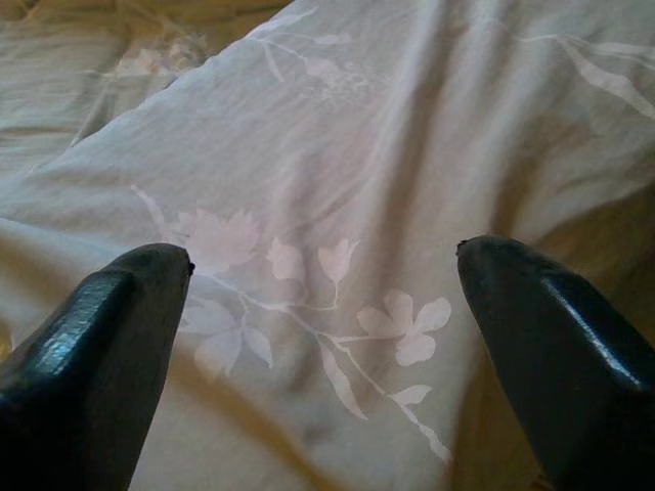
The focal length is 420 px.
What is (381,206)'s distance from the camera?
224 mm

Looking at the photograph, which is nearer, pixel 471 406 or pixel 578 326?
pixel 578 326

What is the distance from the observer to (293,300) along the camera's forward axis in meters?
0.202

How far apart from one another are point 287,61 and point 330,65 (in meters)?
0.037

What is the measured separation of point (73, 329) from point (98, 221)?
22.3 centimetres

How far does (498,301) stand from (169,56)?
21.03 inches

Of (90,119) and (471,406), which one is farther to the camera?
(90,119)

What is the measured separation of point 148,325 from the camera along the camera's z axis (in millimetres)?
78

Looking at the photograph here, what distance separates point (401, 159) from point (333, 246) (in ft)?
0.227

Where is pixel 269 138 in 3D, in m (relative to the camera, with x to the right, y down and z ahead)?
(-0.037, -0.070, 0.278)

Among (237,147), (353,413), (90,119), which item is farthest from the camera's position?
(90,119)

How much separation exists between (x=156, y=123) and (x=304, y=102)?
0.112 meters

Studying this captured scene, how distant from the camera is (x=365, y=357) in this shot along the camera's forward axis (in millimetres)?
180

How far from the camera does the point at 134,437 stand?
0.073 m

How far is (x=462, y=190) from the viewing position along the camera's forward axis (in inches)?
8.73

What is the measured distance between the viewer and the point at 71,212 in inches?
10.35

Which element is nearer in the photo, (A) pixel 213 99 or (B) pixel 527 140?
(B) pixel 527 140

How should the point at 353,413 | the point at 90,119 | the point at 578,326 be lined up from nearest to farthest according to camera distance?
1. the point at 578,326
2. the point at 353,413
3. the point at 90,119

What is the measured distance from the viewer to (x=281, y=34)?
0.343m

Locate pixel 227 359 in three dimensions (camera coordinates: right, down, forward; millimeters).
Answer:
(-43, 53, 183)

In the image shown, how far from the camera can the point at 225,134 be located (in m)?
0.289

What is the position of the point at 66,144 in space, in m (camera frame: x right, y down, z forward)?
(-0.282, -0.106, 0.448)

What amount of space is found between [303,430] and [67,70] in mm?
552
